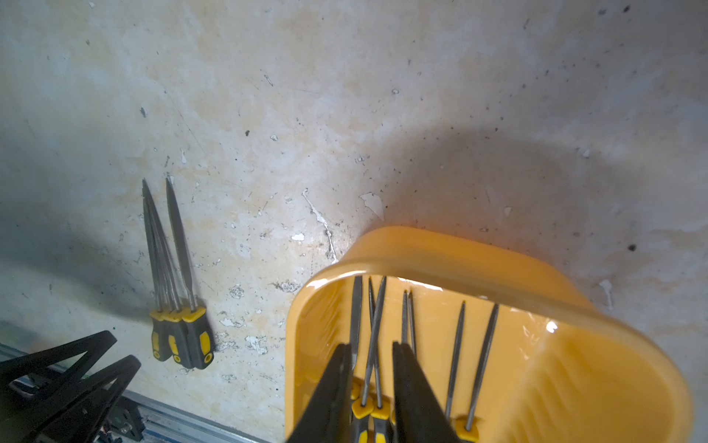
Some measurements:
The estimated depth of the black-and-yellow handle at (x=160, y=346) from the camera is 0.25 meters.
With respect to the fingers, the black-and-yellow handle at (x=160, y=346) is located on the left.
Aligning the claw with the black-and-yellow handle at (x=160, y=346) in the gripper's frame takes 0.21 meters to the left and 0.14 meters down.
